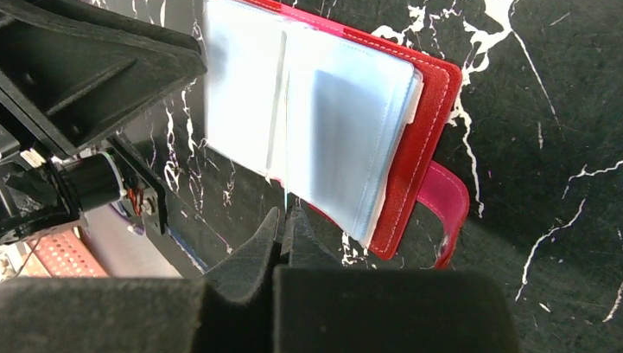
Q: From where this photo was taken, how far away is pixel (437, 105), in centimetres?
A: 15.0 centimeters
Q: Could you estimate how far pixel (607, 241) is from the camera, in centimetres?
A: 12.9 centimeters
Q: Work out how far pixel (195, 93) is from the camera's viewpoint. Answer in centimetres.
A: 28.3 centimeters
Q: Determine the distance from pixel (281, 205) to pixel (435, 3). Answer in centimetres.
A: 15.7 centimeters
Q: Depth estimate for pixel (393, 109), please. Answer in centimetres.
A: 15.7 centimeters
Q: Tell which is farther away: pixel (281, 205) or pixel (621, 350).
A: Pixel (281, 205)
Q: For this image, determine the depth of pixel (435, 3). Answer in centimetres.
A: 14.1 centimeters
